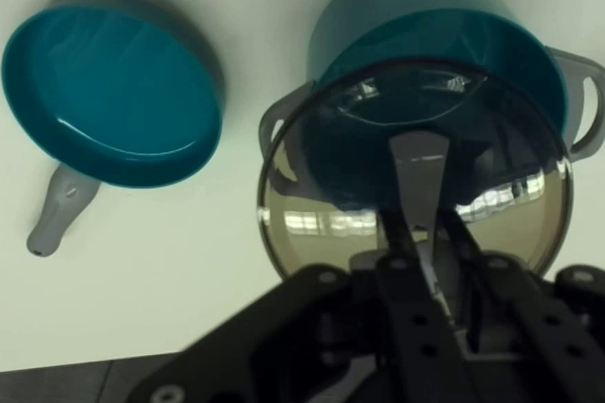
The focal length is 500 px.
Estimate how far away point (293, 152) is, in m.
0.18
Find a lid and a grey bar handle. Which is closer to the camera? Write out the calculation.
Lid: at (419, 137), depth ≈ 17.1 cm
Grey bar handle: at (581, 68), depth ≈ 20.3 cm
Compare the depths: 17.1 < 20.3
Closer: lid
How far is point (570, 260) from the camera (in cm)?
40.1
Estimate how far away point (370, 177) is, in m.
0.18
